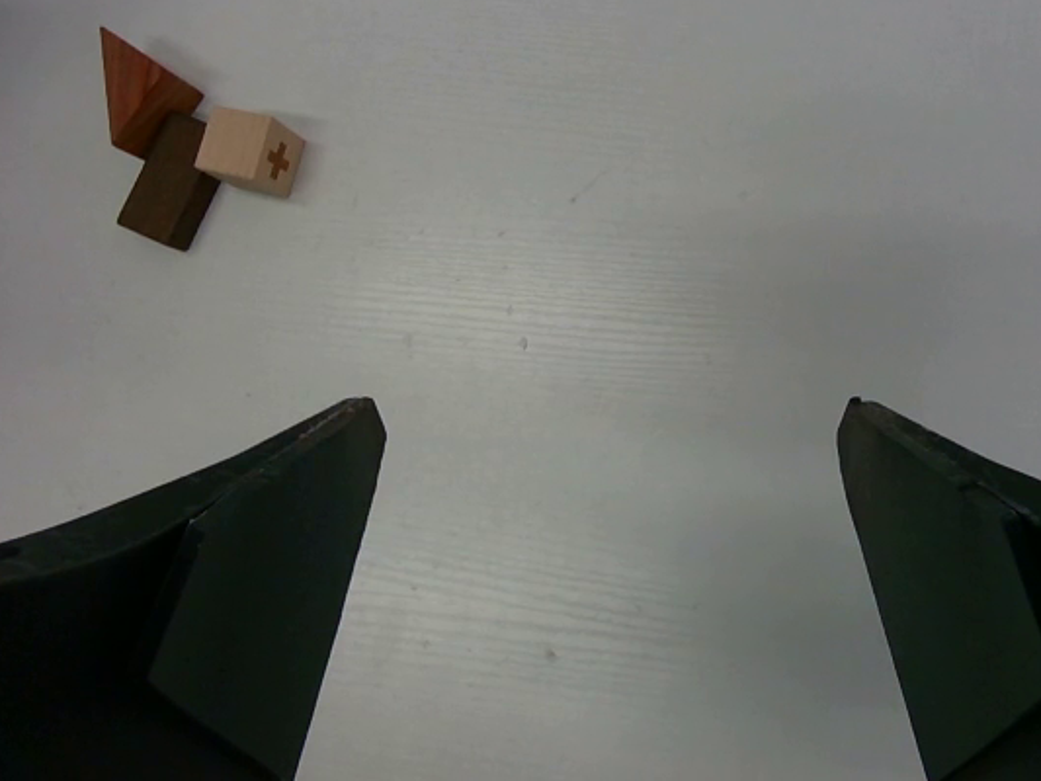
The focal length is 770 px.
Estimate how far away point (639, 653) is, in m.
0.32
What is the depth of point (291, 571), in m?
0.11
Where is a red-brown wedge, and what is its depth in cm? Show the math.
Location: (139, 88)
Edges: (110, 124), (154, 59)
Size in pixels = sqrt((154 - 110)^2 + (124 - 59)^2) = 78 px
Real size: about 3.5 cm
Depth = focal length * real size / size in pixels = 770 * 3.5 / 78 = 34.6 cm
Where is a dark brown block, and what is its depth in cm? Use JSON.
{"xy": [168, 198], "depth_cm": 34.8}
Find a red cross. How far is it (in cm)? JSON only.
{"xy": [280, 161], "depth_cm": 34.6}
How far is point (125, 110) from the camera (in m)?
0.34
